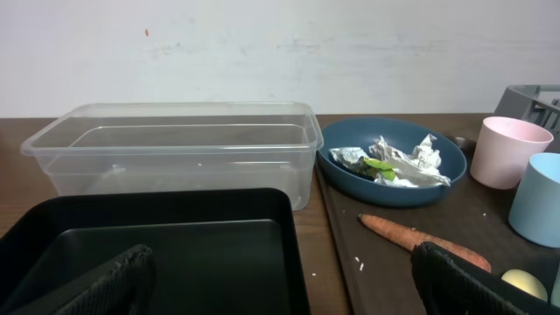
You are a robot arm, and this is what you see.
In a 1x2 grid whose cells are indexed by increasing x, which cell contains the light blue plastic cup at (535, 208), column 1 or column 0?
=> Column 1
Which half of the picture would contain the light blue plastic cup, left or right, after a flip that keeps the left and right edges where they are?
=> Right
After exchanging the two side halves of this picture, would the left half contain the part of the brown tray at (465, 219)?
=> Yes
